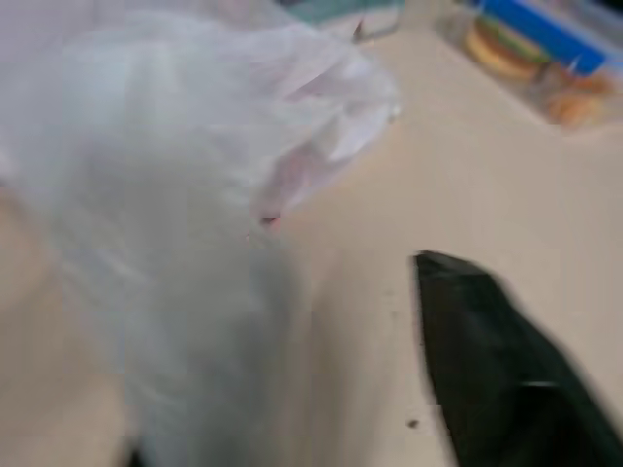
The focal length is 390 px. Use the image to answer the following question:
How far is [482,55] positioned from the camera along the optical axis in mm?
419

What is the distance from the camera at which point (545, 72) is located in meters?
0.368

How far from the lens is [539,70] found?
1.225 ft

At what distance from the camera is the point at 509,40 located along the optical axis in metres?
0.377

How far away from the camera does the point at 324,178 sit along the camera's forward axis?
0.241 m

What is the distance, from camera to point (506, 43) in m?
0.382

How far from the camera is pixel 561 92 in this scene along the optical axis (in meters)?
0.363
